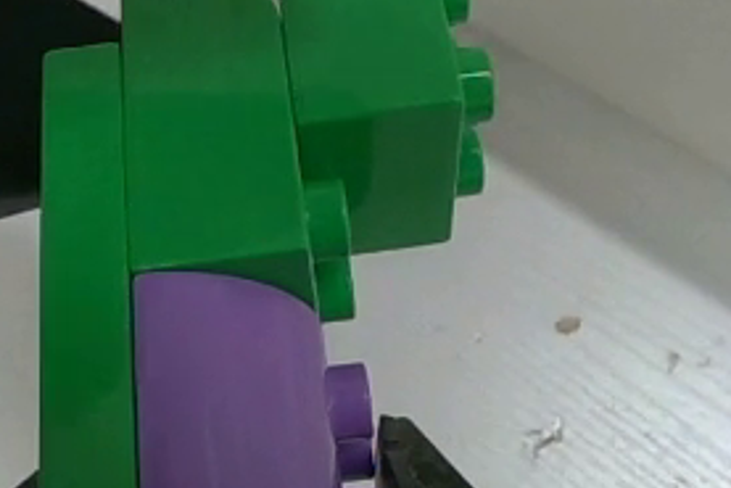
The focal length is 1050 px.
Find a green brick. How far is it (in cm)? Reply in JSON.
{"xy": [389, 96], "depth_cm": 11.5}
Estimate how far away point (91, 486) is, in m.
0.10
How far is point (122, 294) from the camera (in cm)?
10.7
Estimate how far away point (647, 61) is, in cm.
22.1
